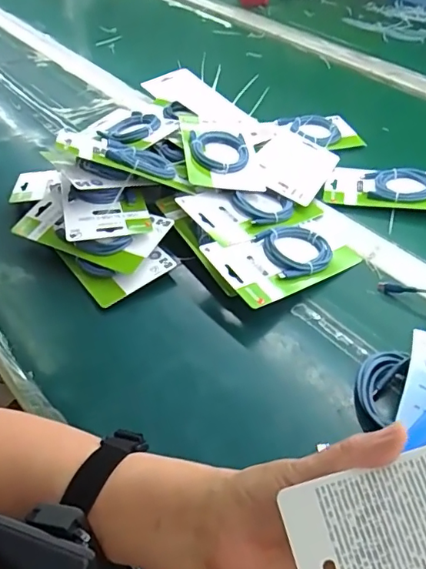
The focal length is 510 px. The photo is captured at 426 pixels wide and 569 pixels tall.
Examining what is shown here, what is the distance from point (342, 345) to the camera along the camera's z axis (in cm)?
52.4

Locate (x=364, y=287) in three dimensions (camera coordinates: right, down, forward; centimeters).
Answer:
(17.4, 0.3, 58.3)

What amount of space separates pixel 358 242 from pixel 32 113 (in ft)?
1.964

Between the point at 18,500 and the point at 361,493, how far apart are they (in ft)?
0.710

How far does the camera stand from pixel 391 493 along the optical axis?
9.43 inches

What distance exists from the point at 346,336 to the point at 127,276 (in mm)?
245

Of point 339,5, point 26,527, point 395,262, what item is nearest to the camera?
point 26,527

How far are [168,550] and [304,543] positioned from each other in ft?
0.281

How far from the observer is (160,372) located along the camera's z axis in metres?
0.506

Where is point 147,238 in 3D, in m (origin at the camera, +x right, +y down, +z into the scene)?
(-0.077, -0.054, 0.592)

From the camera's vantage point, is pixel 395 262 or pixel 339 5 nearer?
pixel 395 262

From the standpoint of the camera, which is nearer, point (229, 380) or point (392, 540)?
point (392, 540)

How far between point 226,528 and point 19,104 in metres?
0.832

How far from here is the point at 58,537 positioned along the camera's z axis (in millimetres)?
276

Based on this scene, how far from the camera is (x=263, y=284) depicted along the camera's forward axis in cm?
55.4

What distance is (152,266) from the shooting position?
0.585m

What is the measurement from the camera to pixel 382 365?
1.615ft

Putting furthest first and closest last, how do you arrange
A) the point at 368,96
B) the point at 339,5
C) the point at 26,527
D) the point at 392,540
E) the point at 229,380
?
1. the point at 339,5
2. the point at 368,96
3. the point at 229,380
4. the point at 26,527
5. the point at 392,540

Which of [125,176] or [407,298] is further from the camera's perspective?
[125,176]

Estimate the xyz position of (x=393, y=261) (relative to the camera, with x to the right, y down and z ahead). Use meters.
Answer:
(0.217, -0.028, 0.615)

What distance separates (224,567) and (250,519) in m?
0.030

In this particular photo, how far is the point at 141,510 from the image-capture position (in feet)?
0.954

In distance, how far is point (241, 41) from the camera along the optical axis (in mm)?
1132
